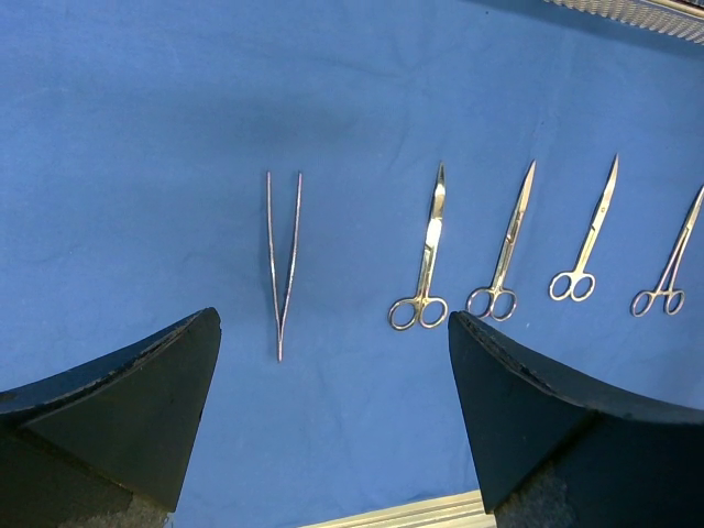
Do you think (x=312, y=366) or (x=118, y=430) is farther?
(x=312, y=366)

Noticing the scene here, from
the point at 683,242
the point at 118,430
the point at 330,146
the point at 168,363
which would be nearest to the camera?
the point at 118,430

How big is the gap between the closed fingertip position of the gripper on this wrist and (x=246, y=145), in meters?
0.158

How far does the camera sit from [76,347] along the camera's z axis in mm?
273

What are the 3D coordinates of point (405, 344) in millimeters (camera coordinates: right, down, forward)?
(46, 63, 360)

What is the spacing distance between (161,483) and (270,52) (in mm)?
230

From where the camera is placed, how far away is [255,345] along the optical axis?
0.314 meters

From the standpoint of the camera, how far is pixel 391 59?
0.898 ft

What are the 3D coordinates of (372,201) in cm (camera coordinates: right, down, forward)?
(1.6, -4.7, 30.4)

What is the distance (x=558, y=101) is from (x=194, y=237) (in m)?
0.282

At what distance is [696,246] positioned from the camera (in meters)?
0.438

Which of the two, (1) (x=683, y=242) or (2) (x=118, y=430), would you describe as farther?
(1) (x=683, y=242)

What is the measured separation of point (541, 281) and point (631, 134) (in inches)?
5.60

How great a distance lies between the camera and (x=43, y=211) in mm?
240

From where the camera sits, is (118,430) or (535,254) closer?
(118,430)

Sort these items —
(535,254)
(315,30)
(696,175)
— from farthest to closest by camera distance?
(696,175)
(535,254)
(315,30)

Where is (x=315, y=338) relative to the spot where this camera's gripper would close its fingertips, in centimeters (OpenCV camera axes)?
(-2.1, 3.5, 17.9)

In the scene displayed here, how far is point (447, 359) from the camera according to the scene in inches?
15.01

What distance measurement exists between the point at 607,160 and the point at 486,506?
0.345 meters

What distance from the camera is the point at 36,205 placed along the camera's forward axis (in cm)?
23.8

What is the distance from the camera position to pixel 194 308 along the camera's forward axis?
28.9 centimetres

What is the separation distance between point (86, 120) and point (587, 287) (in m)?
0.421

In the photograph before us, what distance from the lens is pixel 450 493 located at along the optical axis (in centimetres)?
44.7

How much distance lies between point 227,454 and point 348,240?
19.6cm

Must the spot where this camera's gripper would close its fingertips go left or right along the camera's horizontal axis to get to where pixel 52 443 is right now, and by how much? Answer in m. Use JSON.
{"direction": "left", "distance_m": 0.041}

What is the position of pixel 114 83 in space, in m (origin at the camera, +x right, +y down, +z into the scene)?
(-0.126, -0.100, 0.230)

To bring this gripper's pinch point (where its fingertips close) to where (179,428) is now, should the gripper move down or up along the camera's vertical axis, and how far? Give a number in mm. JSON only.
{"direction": "down", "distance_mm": 25}
